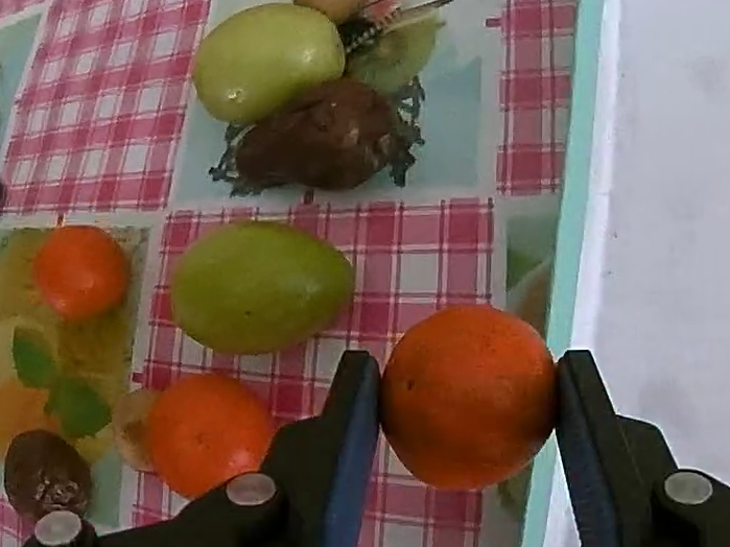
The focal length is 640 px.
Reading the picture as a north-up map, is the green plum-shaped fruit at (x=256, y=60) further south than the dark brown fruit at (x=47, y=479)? No
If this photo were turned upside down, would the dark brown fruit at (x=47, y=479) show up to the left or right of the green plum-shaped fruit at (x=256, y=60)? Right
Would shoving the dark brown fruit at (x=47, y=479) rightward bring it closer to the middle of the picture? Yes
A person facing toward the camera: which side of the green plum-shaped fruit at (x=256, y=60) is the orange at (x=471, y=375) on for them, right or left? Left
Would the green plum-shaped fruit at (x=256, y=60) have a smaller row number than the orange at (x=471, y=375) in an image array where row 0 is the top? Yes
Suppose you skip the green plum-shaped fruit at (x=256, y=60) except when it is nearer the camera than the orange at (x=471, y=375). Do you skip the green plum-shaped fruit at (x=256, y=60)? Yes
